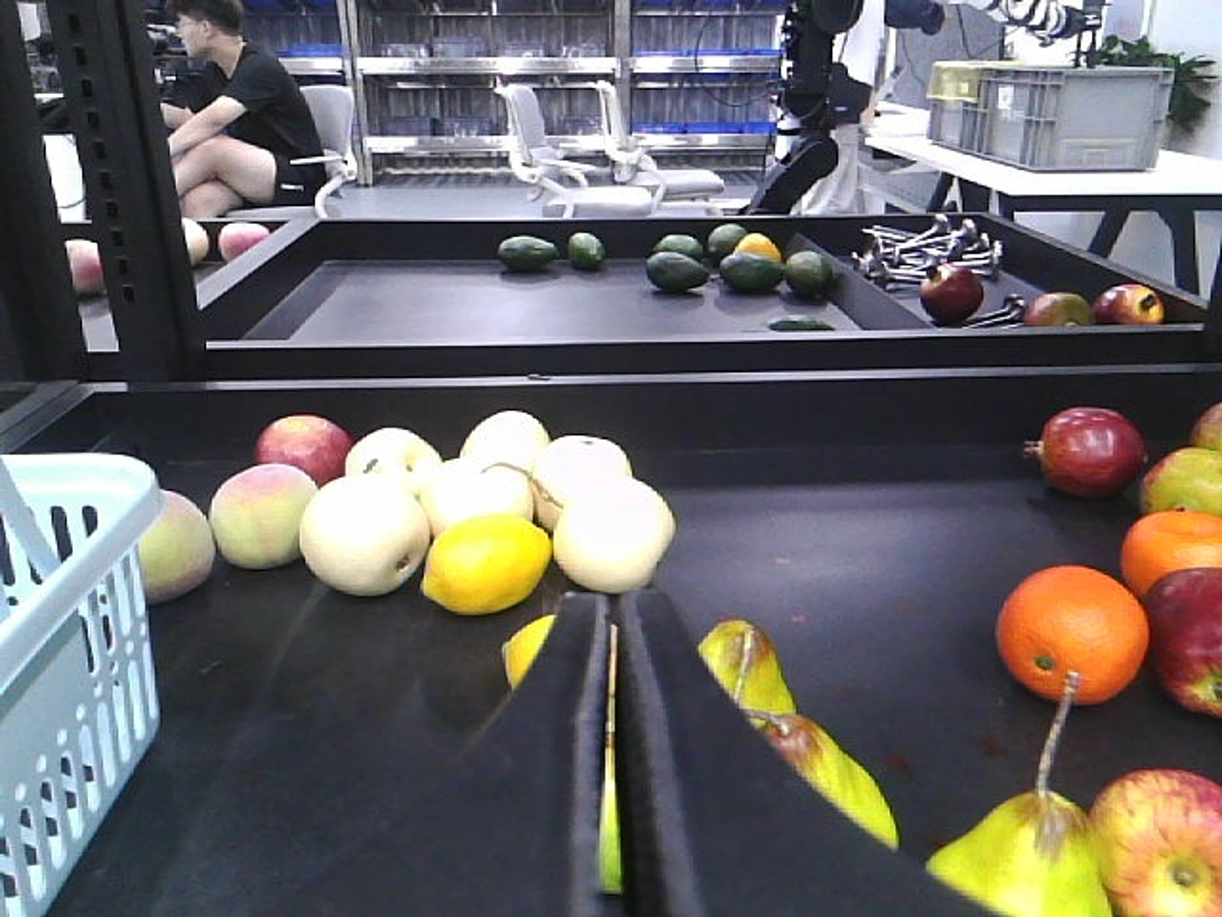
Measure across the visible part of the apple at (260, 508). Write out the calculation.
Physical size ≈ 7.8 cm
Edge pixels: (244, 566), (273, 463)
Size in the image = sqrt((273 - 244)^2 + (566 - 463)^2) = 107 px
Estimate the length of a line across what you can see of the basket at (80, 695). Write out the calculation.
Physical size ≈ 19.6 cm
Edge pixels: (80, 455), (80, 856)
Size in the image = 856 - 455 = 401 px
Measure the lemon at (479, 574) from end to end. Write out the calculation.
Physical size ≈ 7.2 cm
Edge pixels: (461, 612), (510, 514)
Size in the image = sqrt((510 - 461)^2 + (612 - 514)^2) = 110 px
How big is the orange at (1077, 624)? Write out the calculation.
Physical size ≈ 7.9 cm
Edge pixels: (1041, 696), (1103, 573)
Size in the image = sqrt((1103 - 1041)^2 + (696 - 573)^2) = 138 px
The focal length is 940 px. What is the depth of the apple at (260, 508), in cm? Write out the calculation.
Depth = focal length * physical size / size in the image = 940 * 7.8 / 107 = 68.5 cm
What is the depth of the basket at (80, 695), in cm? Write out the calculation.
Depth = focal length * physical size / size in the image = 940 * 19.6 / 401 = 45.9 cm
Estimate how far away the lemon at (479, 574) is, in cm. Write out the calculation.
Depth = focal length * physical size / size in the image = 940 * 7.2 / 110 = 61.5 cm
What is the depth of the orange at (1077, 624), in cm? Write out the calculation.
Depth = focal length * physical size / size in the image = 940 * 7.9 / 138 = 53.8 cm
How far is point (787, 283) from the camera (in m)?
1.461
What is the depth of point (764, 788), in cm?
7.5
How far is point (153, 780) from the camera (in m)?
0.498
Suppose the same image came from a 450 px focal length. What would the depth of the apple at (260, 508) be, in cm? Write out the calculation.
Depth = focal length * physical size / size in the image = 450 * 7.8 / 107 = 32.8 cm
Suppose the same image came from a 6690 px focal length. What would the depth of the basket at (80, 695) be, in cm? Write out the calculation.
Depth = focal length * physical size / size in the image = 6690 * 19.6 / 401 = 327.0 cm
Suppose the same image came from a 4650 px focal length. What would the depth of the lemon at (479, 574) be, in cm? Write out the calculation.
Depth = focal length * physical size / size in the image = 4650 * 7.2 / 110 = 304.4 cm
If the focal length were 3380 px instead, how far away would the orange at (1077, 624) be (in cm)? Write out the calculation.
Depth = focal length * physical size / size in the image = 3380 * 7.9 / 138 = 193.5 cm
